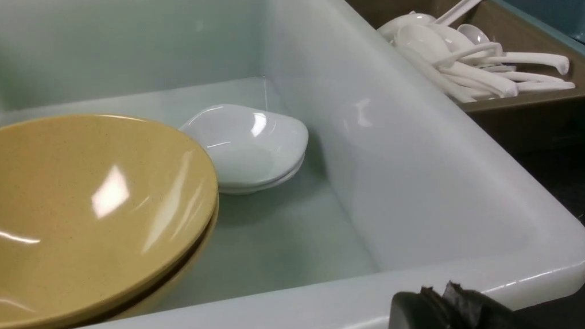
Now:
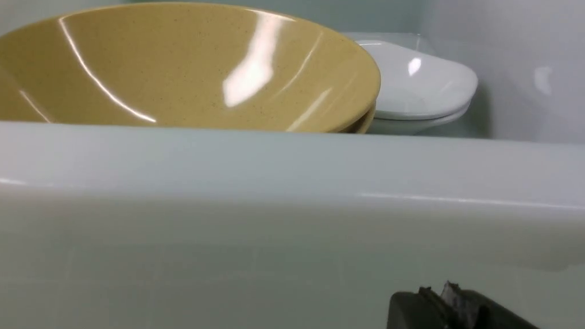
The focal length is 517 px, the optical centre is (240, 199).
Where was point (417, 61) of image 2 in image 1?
[257, 117]
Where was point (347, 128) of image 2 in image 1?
[195, 243]
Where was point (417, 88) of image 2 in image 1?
[262, 144]
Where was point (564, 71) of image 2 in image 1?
[361, 135]
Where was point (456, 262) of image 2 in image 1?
out of view
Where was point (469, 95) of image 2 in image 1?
[303, 149]
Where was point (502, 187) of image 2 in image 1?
out of view
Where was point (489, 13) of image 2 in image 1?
[307, 73]
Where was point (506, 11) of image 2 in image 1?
[318, 75]
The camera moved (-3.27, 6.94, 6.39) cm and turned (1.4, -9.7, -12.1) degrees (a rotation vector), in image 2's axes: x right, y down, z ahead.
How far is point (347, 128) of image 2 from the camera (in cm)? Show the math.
Match in image 1: (195, 243)
Lens distortion: small
With the camera's turn undone = (195, 243) rotated by (-1.4, 9.7, 12.1) degrees = (273, 254)
Parallax in y = 254 - 128 = 126 px
Pixels from centre = 254 - 199 = 55 px
Depth = (focal length * move down - pixels from centre * move ahead) / parallax = (517 * 6.94 - 55 * 6.39) / 126 = (3587.98 - 351.45) / 126 = 3236.53 / 126 = 25.7 cm
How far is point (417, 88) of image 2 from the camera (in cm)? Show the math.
Match in image 1: (262, 144)
Lens distortion: small
With the camera's turn undone = (262, 144) rotated by (-1.4, 9.7, 12.1) degrees = (360, 171)
Parallax in y = 171 - 88 = 83 px
Pixels from centre = 171 - 199 = -28 px
Depth = (focal length * move down - pixels from centre * move ahead) / parallax = (517 * 6.94 - (-28) * 6.39) / 83 = (3587.98 - (-178.92)) / 83 = 3766.9 / 83 = 45.4 cm
